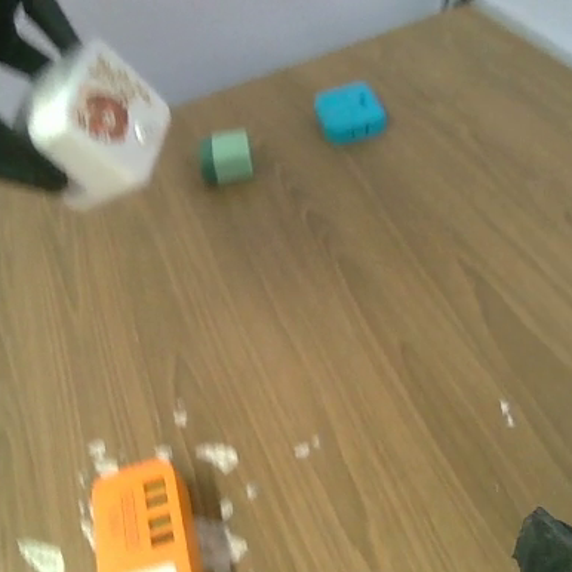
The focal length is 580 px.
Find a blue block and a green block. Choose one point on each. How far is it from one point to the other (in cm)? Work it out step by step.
Blue block: pixel (351, 114), depth ≈ 52.3 cm
Green block: pixel (227, 148), depth ≈ 50.9 cm
Difference across the image ≈ 11.8 cm
Depth difference = 52.3 - 50.9 = 1.4 cm
Distance = sqrt(difference across the image^2 + depth difference^2) = sqrt(11.8^2 + 1.4^2) = 11.9 cm
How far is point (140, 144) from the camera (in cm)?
29.1
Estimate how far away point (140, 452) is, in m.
0.37
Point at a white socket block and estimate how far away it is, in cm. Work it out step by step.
Position in the image: (98, 119)
Edges: (60, 59), (138, 187)
Size in the image = sqrt((138 - 60)^2 + (187 - 59)^2) = 150 px
Actual size ≈ 7.1 cm
Depth = focal length * actual size / size in the image = 580 * 7.1 / 150 = 27.5 cm
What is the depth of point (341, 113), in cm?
52.6
